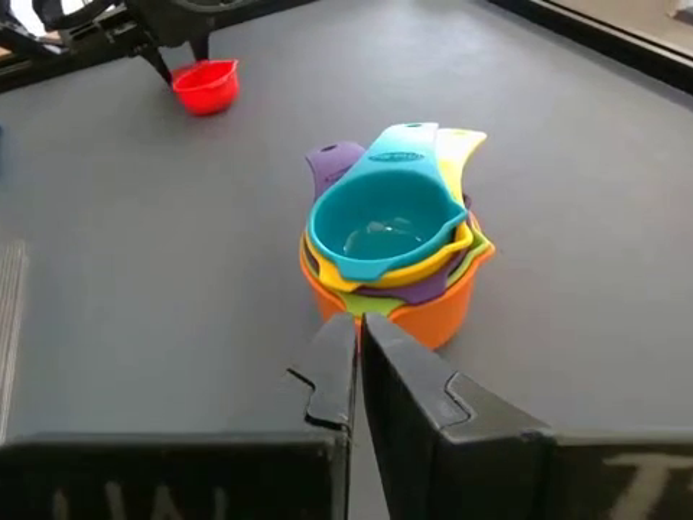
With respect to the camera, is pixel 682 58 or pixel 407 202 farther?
pixel 682 58

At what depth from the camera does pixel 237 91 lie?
44.6 centimetres

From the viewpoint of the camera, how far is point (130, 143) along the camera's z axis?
0.402 m

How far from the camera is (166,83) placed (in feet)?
1.571

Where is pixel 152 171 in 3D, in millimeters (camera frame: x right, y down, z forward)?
(-151, -69, 366)

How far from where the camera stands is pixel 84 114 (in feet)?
1.486

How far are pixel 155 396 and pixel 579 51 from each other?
0.428 metres

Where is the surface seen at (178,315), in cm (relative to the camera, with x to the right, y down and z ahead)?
(-9.3, 3.1, 26.1)

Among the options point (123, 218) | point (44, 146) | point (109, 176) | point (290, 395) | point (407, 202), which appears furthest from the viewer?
point (44, 146)

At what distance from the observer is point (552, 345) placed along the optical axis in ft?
0.735

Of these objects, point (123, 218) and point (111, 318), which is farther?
point (123, 218)

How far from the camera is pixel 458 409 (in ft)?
0.218

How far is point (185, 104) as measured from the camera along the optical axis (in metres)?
0.418

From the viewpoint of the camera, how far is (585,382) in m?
0.210

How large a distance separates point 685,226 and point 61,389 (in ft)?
1.113

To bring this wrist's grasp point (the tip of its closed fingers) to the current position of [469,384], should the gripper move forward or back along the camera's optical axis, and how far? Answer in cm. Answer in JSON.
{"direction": "back", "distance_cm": 3.5}

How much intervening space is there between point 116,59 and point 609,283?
21.87 inches

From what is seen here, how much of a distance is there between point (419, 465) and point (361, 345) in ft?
0.109

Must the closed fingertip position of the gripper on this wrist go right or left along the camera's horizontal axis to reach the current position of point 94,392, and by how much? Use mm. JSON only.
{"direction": "left", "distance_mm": 131}

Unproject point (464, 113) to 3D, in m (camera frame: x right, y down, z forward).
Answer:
(0.090, -0.112, 0.372)

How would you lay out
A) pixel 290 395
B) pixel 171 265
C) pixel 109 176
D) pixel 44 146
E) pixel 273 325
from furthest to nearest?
pixel 44 146
pixel 109 176
pixel 171 265
pixel 273 325
pixel 290 395

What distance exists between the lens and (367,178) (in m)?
0.214

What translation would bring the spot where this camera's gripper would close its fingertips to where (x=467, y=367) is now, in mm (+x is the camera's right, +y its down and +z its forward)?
(49, 30, 111)

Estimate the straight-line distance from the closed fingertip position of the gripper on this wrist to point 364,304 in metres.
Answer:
0.072

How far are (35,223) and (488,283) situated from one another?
0.314 metres

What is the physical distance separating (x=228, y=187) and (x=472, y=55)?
0.850 ft

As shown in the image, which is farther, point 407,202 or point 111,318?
point 111,318
